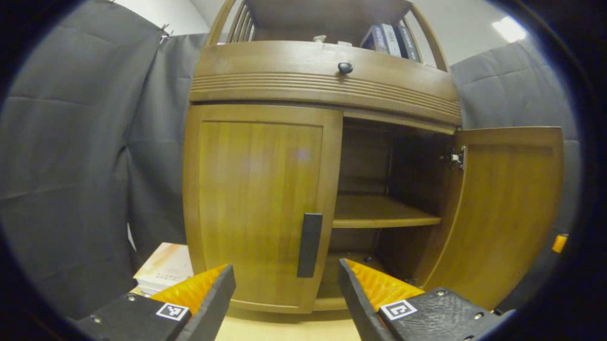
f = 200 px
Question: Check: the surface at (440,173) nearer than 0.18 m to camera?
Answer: no

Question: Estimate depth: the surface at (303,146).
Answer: 0.343 m

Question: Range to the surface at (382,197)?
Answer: 0.621 m

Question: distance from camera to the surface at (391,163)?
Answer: 0.709 m

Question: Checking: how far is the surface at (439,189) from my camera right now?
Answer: 0.406 m

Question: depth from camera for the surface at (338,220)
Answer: 0.372 m

